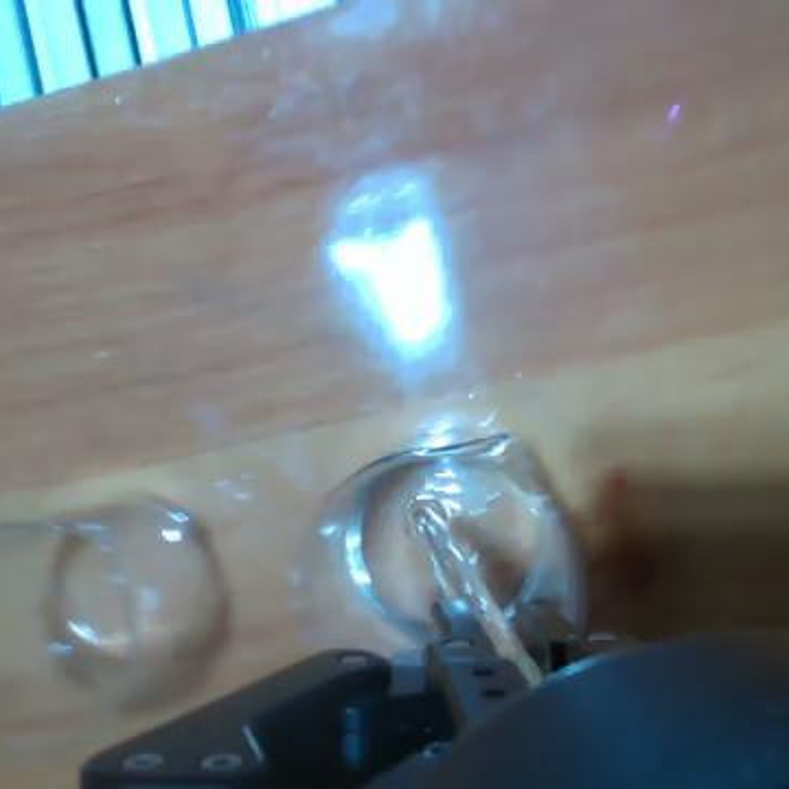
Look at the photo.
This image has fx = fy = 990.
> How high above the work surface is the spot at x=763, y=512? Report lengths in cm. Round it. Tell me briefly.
Its height is 0 centimetres.
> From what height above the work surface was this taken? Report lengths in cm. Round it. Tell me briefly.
The camera is at 41 centimetres.
